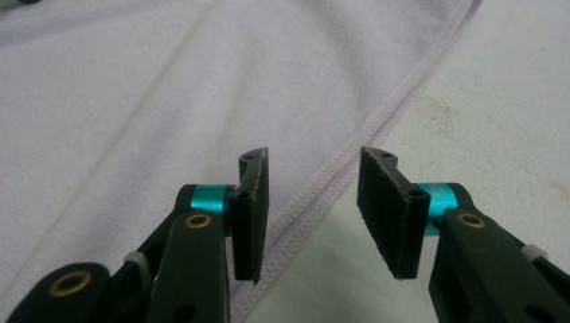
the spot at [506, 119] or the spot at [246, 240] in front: the spot at [246, 240]
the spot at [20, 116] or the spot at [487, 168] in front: the spot at [487, 168]
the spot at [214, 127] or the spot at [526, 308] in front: the spot at [526, 308]
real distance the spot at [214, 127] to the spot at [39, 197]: 9 centimetres
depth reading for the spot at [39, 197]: 14 centimetres
